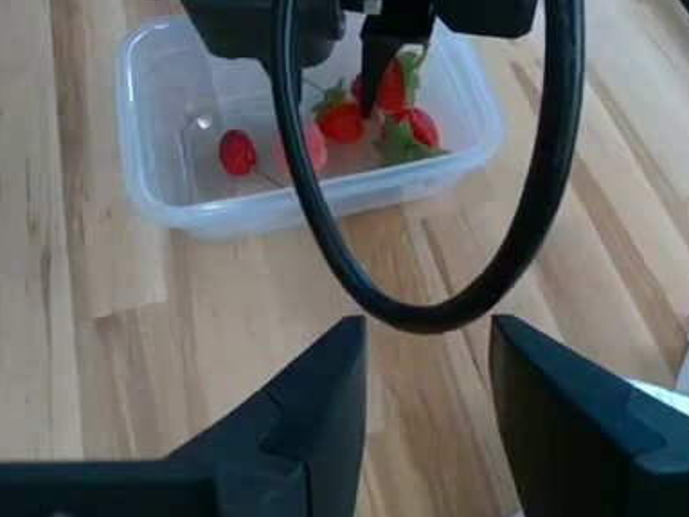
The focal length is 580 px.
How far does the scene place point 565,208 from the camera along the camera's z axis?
31.3 centimetres

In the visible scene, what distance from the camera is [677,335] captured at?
0.929 ft

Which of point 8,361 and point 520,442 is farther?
point 8,361

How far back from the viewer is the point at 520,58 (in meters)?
0.36

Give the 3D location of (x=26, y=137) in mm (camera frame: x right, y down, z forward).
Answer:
(-173, -66, 324)

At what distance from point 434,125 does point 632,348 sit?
158mm

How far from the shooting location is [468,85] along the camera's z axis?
0.995 feet

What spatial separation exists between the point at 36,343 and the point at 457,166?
212 mm

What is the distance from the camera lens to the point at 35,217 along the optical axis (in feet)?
0.99

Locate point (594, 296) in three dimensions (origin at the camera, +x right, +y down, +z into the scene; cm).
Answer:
(12.8, 1.9, 29.1)

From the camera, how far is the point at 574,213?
0.31m

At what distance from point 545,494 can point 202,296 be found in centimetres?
23.0

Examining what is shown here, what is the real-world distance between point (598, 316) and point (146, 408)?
219mm

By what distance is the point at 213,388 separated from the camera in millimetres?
267

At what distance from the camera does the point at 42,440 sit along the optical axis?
0.26m

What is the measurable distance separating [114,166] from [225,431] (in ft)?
0.93

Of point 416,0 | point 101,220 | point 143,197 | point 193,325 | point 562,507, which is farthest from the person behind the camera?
point 101,220

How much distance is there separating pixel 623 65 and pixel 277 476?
0.39m

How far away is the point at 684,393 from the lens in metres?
0.27

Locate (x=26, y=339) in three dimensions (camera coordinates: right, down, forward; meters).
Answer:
(-0.146, 0.037, 0.275)

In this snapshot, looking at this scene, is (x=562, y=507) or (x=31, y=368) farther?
(x=31, y=368)

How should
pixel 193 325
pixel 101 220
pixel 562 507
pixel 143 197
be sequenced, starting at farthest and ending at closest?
pixel 101 220 → pixel 193 325 → pixel 143 197 → pixel 562 507

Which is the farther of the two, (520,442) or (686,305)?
(686,305)
